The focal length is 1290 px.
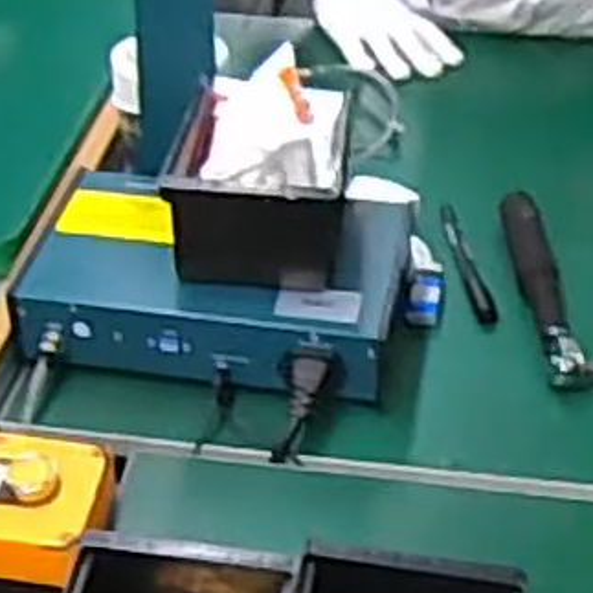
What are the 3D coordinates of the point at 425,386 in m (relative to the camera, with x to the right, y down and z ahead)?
(0.080, 0.056, 0.803)

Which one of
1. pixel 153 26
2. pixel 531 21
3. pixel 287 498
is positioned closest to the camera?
pixel 287 498

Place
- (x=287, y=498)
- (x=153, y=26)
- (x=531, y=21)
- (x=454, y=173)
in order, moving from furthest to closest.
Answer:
(x=531, y=21)
(x=454, y=173)
(x=153, y=26)
(x=287, y=498)

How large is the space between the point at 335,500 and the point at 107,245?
22.3 centimetres

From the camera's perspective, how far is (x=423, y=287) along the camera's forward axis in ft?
2.86

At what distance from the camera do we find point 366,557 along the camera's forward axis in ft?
1.94

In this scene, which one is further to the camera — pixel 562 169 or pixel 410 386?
pixel 562 169

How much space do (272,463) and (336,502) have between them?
0.04m

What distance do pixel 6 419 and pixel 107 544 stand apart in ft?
0.63

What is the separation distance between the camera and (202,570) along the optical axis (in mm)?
627

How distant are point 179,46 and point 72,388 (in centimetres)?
26.0

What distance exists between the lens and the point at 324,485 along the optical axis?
2.471 ft

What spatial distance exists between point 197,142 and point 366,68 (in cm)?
33.9

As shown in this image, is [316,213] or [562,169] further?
[562,169]

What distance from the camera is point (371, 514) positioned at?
0.73m

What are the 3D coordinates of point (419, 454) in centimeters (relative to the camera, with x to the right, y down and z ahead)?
(7.2, 9.3, 75.6)

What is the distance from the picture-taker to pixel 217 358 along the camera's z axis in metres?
0.78

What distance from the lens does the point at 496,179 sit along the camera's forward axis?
0.99 metres

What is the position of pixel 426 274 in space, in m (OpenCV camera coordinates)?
(0.088, -0.014, 0.883)

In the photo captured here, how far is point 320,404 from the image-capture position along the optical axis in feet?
2.51

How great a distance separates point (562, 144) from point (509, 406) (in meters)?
0.32

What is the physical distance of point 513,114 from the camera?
3.530 ft
